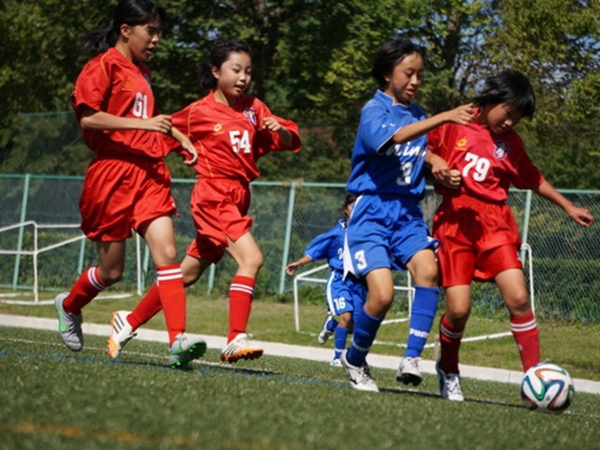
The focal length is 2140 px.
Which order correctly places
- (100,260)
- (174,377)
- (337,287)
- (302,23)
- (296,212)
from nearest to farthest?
(174,377), (100,260), (337,287), (296,212), (302,23)

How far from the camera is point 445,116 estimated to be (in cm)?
1234

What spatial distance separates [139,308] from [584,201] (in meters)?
17.6

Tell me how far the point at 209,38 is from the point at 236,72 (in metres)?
33.5

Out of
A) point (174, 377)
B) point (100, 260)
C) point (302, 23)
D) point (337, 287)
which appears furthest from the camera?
point (302, 23)

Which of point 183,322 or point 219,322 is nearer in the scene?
point 183,322

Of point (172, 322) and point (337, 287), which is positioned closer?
point (172, 322)

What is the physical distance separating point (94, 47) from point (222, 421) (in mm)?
6472

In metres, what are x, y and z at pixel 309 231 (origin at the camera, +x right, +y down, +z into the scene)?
(0.18, 0.11, 39.22)

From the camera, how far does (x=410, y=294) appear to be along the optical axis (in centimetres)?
3087

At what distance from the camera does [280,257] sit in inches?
1564

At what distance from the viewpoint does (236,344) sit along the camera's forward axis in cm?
1377

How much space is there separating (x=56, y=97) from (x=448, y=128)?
4302 cm

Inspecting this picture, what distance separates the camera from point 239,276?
1468cm

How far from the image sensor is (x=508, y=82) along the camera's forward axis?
13.7m

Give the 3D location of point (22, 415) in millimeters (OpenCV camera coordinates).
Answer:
(-1127, 776, 8703)

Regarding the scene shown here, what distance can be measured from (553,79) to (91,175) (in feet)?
72.2

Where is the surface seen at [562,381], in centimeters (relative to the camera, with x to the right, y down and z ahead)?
(151, 90, 1232)

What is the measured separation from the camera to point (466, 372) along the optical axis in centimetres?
2542

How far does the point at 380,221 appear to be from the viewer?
13.2 m

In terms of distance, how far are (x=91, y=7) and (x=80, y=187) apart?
6.23 meters

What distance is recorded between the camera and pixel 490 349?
28750mm

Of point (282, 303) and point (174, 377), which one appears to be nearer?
point (174, 377)
